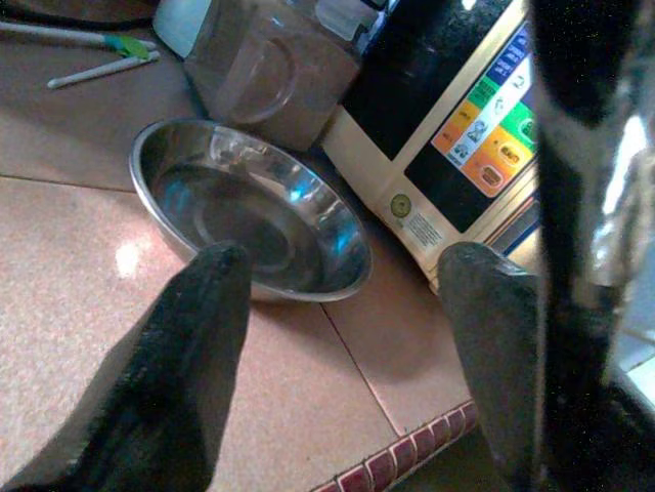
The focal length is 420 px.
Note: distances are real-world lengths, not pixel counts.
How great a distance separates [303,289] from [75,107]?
200 millimetres

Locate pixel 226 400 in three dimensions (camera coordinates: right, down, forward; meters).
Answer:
(-0.020, 0.032, 0.081)

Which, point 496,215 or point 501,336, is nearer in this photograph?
point 501,336

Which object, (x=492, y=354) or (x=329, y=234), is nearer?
(x=492, y=354)

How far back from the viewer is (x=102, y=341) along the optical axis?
0.563 ft

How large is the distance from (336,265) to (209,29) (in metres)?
0.241

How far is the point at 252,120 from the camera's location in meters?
0.343

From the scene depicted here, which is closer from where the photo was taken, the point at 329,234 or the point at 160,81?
the point at 329,234

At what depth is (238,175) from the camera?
31.1 cm

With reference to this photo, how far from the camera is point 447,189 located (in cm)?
30.6

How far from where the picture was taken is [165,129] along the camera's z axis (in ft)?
0.843

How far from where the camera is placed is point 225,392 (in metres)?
0.079

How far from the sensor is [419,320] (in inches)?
12.19

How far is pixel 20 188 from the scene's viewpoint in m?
0.206

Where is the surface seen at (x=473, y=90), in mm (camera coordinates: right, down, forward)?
(106, -107, 294)

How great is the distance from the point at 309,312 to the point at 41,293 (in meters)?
0.140

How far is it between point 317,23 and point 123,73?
6.82 inches

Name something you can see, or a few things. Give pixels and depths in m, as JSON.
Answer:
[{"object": "bowl", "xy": [251, 209], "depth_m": 0.295}]
